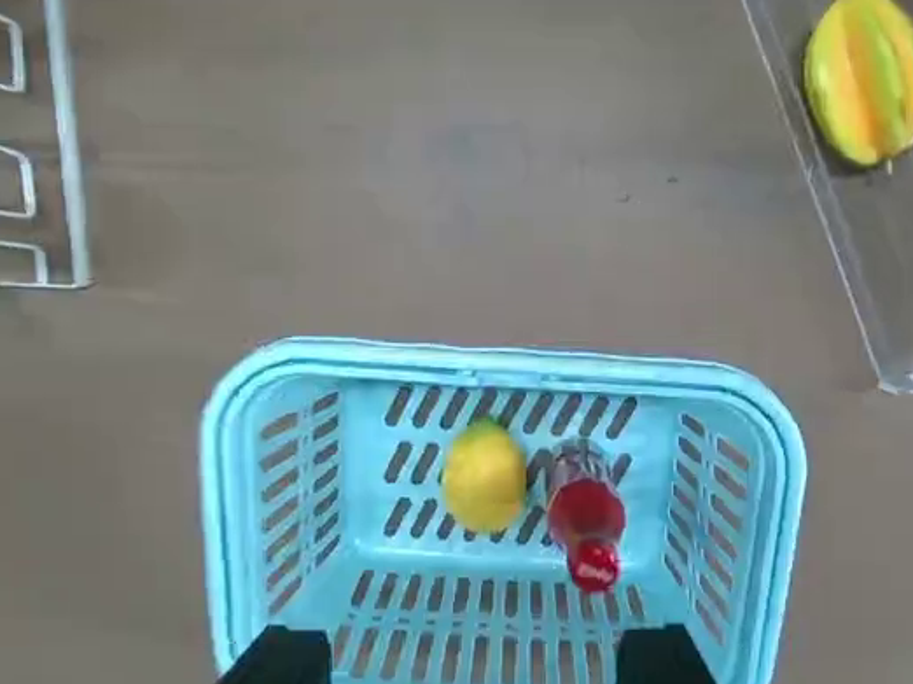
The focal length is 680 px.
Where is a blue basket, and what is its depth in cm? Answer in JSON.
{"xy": [763, 527], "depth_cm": 37.2}
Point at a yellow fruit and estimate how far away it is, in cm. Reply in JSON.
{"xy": [485, 476], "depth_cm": 48.7}
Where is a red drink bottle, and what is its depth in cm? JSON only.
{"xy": [585, 513], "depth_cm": 40.1}
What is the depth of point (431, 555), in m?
0.558
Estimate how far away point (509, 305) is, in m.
0.513
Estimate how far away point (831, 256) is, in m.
0.502
